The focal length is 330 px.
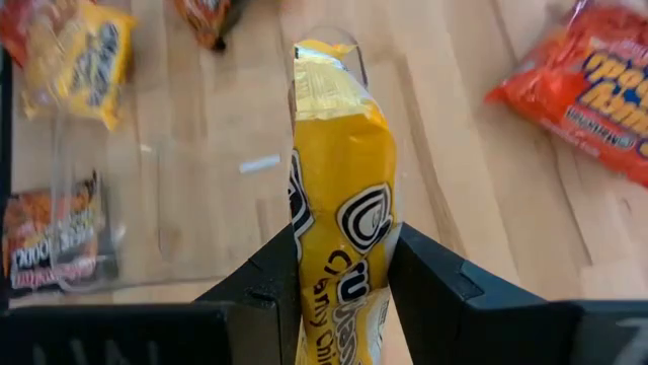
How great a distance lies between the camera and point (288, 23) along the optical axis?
35.9cm

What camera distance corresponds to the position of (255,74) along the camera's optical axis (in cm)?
35.8

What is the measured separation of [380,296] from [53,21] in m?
0.46

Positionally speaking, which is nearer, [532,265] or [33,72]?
[532,265]

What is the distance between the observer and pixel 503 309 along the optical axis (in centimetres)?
4.8

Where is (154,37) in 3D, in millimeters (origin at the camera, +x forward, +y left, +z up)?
(397, 204, 175)

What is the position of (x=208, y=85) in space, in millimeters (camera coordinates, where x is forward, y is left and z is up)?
(369, 128, 107)

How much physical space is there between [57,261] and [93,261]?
40 mm

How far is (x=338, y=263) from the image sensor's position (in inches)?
3.10

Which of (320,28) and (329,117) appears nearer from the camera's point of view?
(329,117)

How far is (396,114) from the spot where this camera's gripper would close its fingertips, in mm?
231

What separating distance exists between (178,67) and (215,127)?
92mm

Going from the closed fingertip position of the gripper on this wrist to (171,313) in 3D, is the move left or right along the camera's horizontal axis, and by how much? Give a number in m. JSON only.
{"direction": "left", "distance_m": 0.026}

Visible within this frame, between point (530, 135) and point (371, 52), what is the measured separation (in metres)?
0.17

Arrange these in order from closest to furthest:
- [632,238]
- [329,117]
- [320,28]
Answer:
[329,117], [632,238], [320,28]

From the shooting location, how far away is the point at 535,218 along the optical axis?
0.906 feet

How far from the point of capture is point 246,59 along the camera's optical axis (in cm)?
36.4

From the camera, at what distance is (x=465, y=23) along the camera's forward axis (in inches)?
12.37

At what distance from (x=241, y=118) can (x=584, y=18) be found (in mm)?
318

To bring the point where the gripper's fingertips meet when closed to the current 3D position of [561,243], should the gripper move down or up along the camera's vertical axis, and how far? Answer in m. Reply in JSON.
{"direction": "down", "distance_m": 0.033}

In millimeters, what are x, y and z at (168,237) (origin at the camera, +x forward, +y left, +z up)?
(350, 164, -60)

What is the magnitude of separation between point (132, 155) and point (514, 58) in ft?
1.35

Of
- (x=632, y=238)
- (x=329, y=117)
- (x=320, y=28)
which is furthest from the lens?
(x=320, y=28)

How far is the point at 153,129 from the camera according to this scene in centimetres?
37.6

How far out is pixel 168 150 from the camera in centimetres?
36.7

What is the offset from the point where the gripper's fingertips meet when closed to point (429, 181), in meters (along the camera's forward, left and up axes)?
(0.191, -0.088, 0.018)

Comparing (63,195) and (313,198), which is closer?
(313,198)
